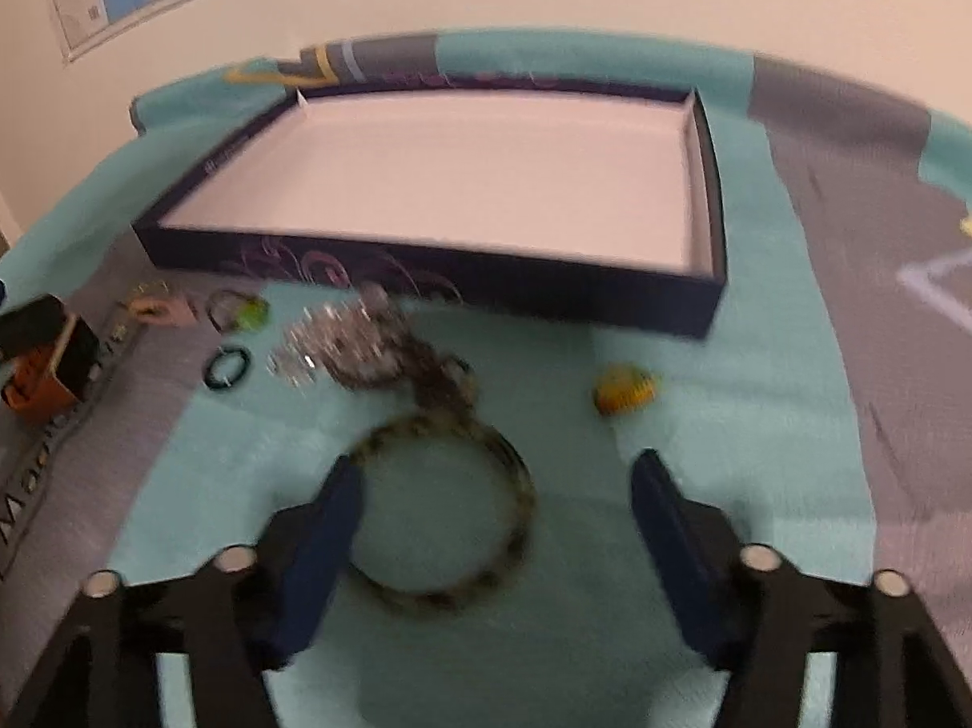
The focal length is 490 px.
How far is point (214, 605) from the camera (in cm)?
5.9
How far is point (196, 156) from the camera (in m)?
0.348
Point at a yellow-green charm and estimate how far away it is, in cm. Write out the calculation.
Pixel: (625, 388)
Edges: (592, 395), (654, 380)
Apparent size = sqrt((654 - 592)**2 + (395 - 380)**2) = 64 px
Real size ~ 2.0 cm
Depth = focal length * real size / apparent size = 490 * 2.0 / 64 = 15.3 cm
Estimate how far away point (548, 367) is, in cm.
17.0
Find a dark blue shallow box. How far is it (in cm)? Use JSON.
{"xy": [568, 290], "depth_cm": 17.1}
